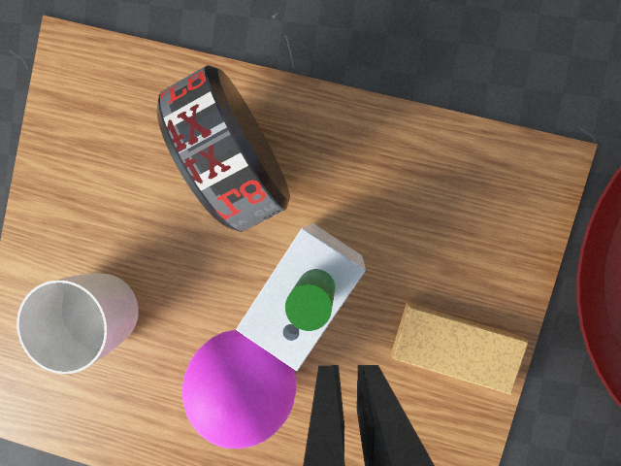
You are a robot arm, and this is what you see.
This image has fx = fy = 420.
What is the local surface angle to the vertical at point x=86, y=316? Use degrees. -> 90 degrees
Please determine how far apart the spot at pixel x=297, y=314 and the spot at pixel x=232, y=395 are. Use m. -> 0.077 metres
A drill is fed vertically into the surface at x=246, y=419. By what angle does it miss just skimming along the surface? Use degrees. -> 67 degrees
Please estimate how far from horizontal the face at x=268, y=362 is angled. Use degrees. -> 62 degrees
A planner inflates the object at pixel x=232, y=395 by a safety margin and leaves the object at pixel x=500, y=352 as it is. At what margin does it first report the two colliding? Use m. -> 0.061 metres
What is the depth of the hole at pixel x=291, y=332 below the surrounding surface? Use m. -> 0.011 metres
